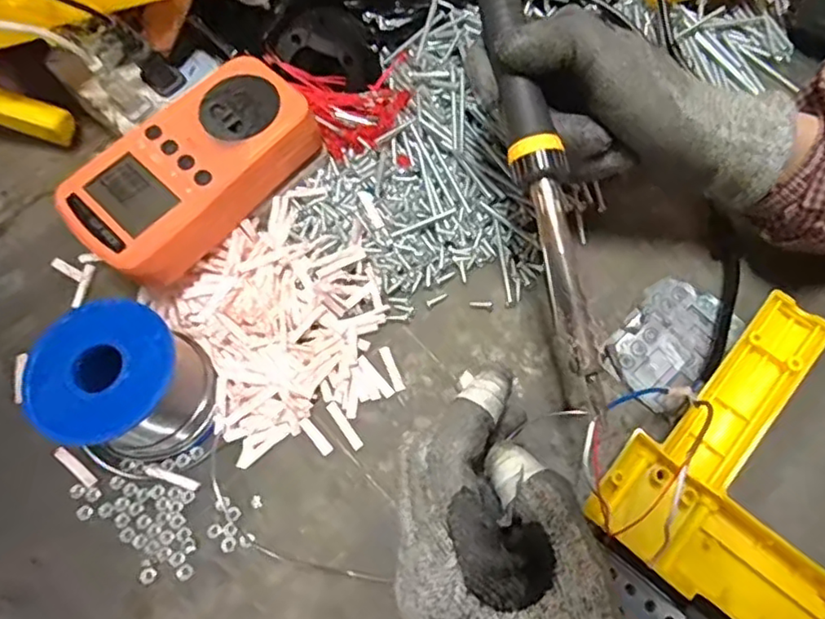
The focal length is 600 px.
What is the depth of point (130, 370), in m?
0.263
